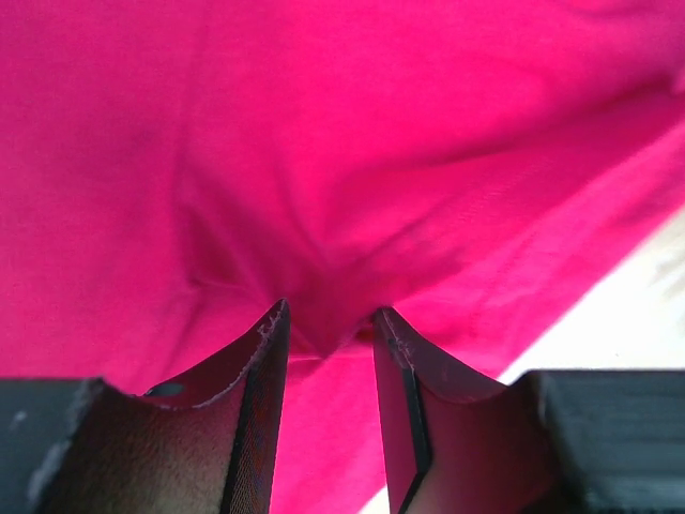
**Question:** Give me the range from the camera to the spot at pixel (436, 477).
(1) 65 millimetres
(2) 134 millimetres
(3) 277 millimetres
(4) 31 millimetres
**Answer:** 1

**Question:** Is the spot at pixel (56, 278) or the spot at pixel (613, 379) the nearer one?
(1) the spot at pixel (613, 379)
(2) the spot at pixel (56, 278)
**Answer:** 1

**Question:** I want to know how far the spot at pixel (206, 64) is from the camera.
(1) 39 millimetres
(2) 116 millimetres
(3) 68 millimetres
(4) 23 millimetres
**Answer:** 2

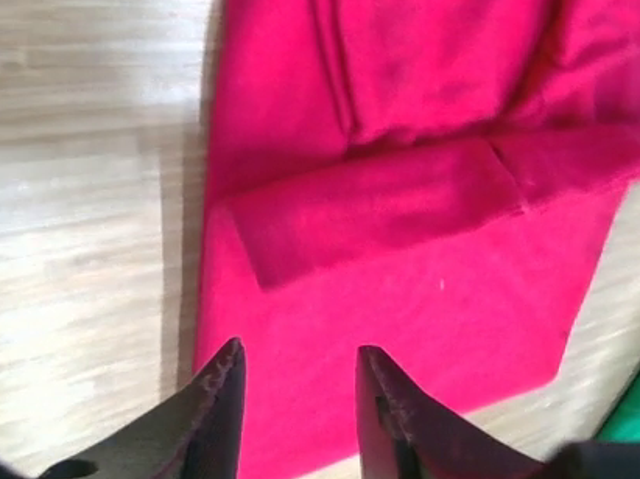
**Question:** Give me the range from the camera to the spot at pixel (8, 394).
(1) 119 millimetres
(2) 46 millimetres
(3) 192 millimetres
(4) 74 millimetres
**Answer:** 3

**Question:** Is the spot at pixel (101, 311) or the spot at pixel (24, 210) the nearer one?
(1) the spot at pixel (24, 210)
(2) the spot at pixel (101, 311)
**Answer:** 1

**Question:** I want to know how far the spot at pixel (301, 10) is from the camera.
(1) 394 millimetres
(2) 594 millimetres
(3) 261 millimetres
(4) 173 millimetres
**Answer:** 4

